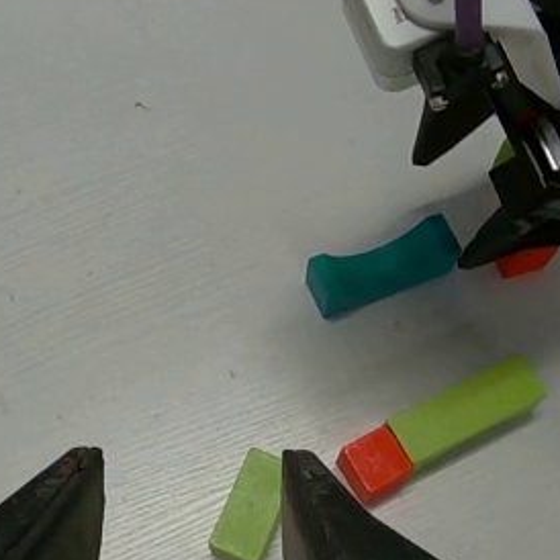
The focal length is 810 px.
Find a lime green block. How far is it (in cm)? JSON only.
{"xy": [503, 391], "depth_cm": 38.0}
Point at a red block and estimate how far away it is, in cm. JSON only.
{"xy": [377, 462], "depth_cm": 37.1}
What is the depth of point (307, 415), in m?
0.406
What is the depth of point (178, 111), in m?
0.474
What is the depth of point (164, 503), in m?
0.392
